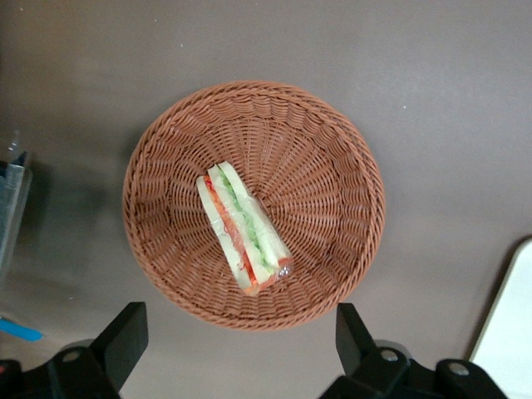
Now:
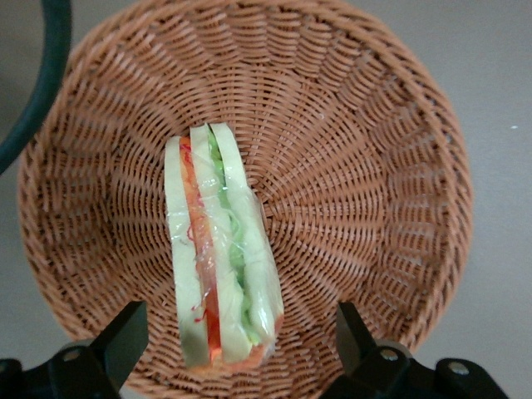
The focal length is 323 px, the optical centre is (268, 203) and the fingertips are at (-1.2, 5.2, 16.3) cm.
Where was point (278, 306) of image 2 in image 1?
[280, 253]
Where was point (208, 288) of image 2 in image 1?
[242, 253]
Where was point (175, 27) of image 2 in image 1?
[202, 109]
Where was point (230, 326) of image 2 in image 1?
[257, 267]
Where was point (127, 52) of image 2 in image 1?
[176, 127]
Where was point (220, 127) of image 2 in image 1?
[224, 165]
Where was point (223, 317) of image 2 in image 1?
[252, 264]
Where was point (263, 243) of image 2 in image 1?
[263, 224]
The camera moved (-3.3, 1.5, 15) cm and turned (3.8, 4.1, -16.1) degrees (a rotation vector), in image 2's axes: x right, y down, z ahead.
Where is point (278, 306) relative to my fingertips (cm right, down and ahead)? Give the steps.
Same point in image 1: (280, 253)
Lens distortion: small
Without the rotation = (280, 253) rotated by (-3.8, -4.1, 16.1) degrees = (240, 273)
Shift in x = 240 - 278 = -38 px
Pixels from centre = 240 - 268 = -28 px
Depth = (focal length * move right - pixels from centre * move ahead) / shift = (323 * (-3.3) - (-28) * 15) / (-38) = (-1065.9 - (-420)) / (-38) = -645.9 / (-38) = 17.0 cm
Right of the camera = (x - centre x) * depth / focal length = (278 - 268) * 17.0 / 323 = 0.5 cm
Down from the camera = (y - centre y) * depth / focal length = (306 - 203) * 17.0 / 323 = 5.4 cm
Offset = (right, down, depth) - fingertips = (0.5, 5.4, 17.0) - (-1.2, 5.2, 16.3) = (1.7, 0.2, 0.7) cm
Between the fingers? maybe
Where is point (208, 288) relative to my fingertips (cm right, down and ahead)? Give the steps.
Same point in image 1: (242, 253)
Lens distortion: small
Without the rotation = (242, 253) rotated by (-3.8, -4.1, 16.1) degrees = (202, 263)
Shift in y = 263 - 288 = -25 px
Pixels from centre = 263 - 203 = 60 px
Depth = (focal length * move down - pixels from centre * move ahead) / shift = (323 * 1.5 - 60 * 15) / (-25) = (484.5 - 900) / (-25) = -415.5 / (-25) = 16.6 cm
Right of the camera = (x - centre x) * depth / focal length = (208 - 268) * 16.6 / 323 = -3.1 cm
Down from the camera = (y - centre y) * depth / focal length = (288 - 203) * 16.6 / 323 = 4.4 cm
Offset = (right, down, depth) - fingertips = (-3.1, 4.4, 16.6) - (-1.2, 5.2, 16.3) = (-1.9, -0.8, 0.3) cm
Between the fingers? yes
